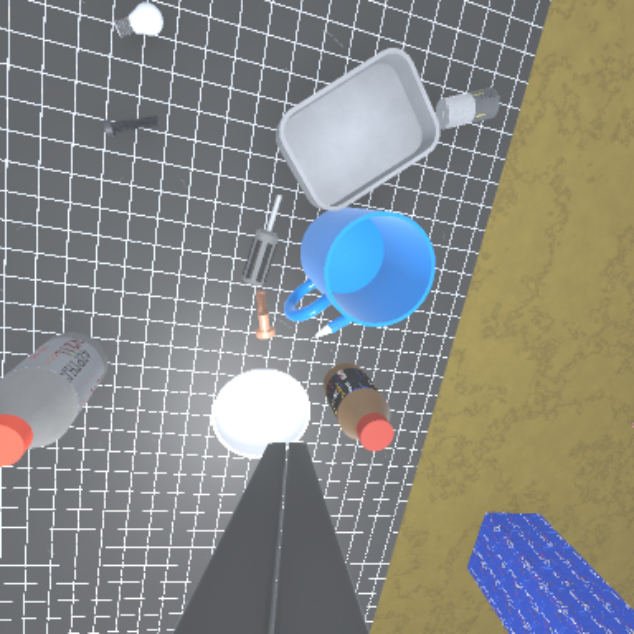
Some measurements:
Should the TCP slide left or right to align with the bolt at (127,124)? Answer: The bolt at (127,124)? left.
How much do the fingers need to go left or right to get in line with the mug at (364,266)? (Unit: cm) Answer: I'd say 6.4cm right.
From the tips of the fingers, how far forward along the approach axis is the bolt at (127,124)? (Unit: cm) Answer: Roughly 23.8cm ahead of the tips.
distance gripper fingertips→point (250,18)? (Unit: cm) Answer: About 35.1cm from point (250,18).
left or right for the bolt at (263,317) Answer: The bolt at (263,317)? left.
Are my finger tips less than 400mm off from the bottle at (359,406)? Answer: yes
